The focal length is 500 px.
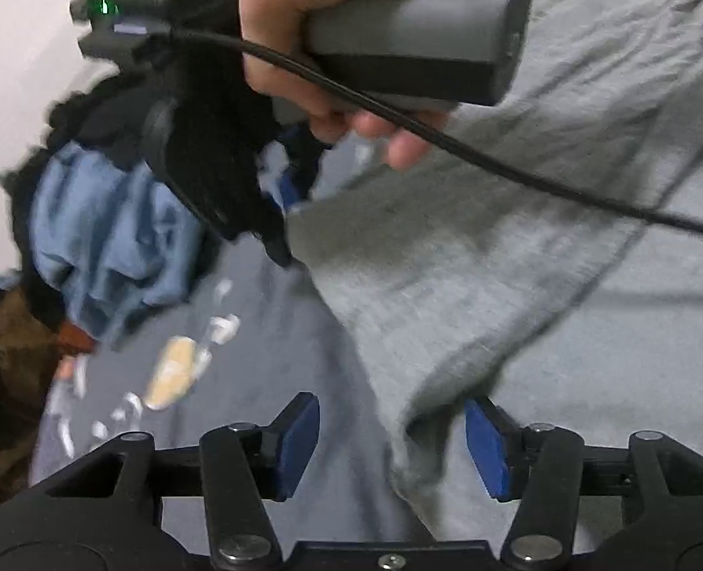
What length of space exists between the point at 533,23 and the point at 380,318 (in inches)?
10.05

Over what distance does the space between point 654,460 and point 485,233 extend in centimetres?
13.1

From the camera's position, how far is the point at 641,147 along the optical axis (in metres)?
0.177

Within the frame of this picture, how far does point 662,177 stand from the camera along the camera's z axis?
0.164 metres

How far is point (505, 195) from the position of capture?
0.204 meters

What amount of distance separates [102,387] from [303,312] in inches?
10.74

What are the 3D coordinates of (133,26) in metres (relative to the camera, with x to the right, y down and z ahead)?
(-0.081, -0.094, 0.152)

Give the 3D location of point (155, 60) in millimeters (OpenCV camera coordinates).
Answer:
(-72, -80, 157)

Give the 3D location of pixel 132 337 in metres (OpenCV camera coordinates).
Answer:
(-0.205, 0.048, 0.434)

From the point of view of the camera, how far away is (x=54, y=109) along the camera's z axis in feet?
1.715

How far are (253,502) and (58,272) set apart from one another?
1.748ft

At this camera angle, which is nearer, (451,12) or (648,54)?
(451,12)

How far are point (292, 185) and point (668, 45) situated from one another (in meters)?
0.221

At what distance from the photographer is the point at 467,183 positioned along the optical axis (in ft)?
0.714

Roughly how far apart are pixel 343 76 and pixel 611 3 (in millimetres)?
233

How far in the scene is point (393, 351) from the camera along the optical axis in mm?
184

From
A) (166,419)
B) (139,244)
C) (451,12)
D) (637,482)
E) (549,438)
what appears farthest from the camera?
(139,244)

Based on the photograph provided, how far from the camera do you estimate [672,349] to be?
0.128 meters

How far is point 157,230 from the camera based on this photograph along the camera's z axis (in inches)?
15.35

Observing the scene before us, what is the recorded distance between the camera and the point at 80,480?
3.09 inches

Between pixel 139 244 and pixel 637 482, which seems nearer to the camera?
pixel 637 482

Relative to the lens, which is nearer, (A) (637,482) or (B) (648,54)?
(A) (637,482)

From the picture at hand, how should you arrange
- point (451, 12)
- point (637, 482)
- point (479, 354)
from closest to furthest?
point (637, 482), point (451, 12), point (479, 354)
